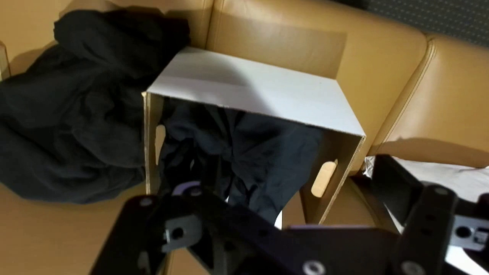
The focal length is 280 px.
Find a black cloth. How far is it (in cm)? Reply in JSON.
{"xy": [265, 146], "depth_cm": 53.1}
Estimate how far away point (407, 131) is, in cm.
91.3
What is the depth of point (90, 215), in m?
0.614
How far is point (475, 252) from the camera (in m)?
0.114
